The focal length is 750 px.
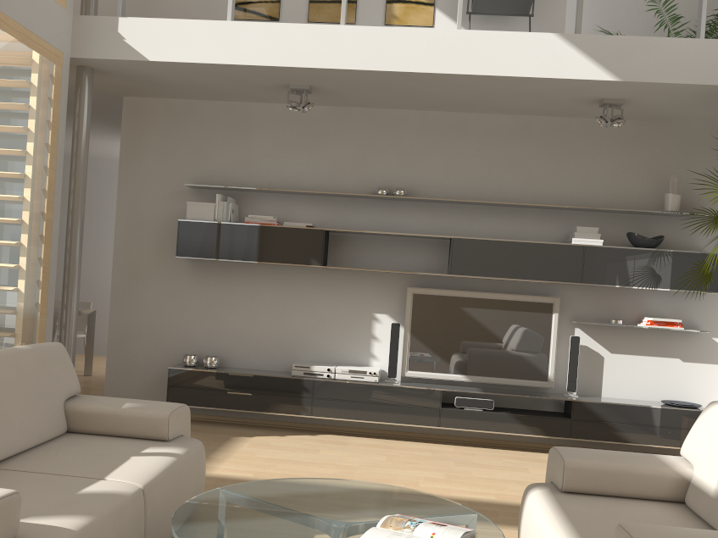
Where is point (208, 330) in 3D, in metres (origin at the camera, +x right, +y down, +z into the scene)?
(-1.27, 0.52, 6.33)

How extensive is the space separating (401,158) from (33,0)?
2931 millimetres

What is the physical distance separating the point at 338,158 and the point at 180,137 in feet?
4.46

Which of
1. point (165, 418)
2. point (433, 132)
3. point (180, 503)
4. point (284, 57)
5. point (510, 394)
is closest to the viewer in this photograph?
point (180, 503)

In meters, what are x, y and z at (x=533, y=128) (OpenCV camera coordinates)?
(1.42, -1.14, 6.17)

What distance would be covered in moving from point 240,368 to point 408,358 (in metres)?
1.42

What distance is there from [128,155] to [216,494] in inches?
165

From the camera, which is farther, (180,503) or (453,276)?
(453,276)

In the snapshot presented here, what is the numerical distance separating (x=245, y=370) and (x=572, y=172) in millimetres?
3118

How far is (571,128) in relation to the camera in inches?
242

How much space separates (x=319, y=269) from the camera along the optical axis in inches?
247

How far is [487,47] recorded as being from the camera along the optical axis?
5121mm

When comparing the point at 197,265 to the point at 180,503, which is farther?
the point at 197,265

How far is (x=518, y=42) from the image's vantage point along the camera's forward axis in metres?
5.10

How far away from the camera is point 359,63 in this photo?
518cm

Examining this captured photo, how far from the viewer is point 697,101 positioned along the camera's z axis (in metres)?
5.42

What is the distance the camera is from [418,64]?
515 centimetres

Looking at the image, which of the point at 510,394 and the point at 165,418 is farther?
the point at 510,394

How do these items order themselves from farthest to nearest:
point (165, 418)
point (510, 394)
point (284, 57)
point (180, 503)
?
point (510, 394), point (284, 57), point (165, 418), point (180, 503)

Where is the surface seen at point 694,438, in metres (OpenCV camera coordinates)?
(1.41, 0.72, 3.17)

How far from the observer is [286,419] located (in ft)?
20.6

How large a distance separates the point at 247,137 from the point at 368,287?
1624mm

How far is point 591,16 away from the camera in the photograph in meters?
7.25
